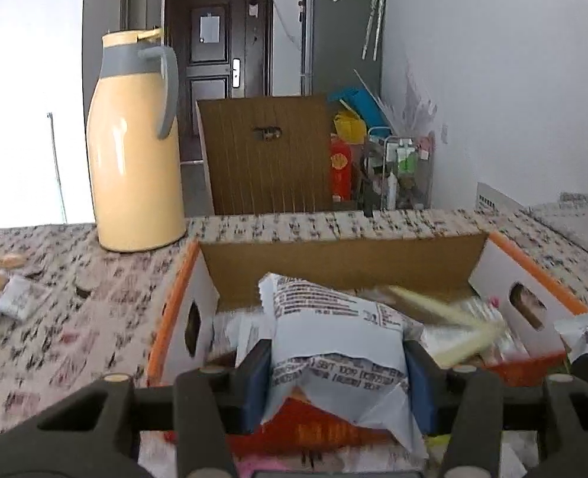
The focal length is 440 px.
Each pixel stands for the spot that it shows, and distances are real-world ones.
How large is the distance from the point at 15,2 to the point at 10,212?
4.645 feet

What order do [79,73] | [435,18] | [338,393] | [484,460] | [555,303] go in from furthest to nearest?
[79,73] > [435,18] > [555,303] > [338,393] > [484,460]

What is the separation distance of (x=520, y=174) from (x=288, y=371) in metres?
1.44

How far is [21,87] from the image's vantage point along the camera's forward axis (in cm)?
234.4

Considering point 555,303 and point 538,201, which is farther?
point 538,201

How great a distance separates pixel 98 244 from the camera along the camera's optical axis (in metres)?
0.64

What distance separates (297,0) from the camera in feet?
13.94

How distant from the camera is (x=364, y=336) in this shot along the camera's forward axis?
0.428 ft

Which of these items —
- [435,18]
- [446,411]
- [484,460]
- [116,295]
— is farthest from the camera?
[435,18]

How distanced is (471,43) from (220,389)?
72.63 inches

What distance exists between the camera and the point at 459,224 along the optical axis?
2.275 ft

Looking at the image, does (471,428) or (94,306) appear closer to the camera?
(471,428)

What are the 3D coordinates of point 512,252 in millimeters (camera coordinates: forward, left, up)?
(413, -222, -14)

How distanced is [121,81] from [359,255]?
1.279 feet

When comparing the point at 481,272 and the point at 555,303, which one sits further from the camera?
the point at 481,272

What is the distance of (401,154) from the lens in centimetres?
199.9

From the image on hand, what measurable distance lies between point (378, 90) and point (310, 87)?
487mm

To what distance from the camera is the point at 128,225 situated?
590 mm

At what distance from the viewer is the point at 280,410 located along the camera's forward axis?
25.0 centimetres

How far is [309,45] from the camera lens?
2.89m

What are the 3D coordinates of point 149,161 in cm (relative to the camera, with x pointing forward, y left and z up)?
(57.6, 19.7, 10.4)

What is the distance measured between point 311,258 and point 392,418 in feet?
1.10

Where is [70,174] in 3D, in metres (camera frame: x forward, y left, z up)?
(2.593, 1.456, 0.412)
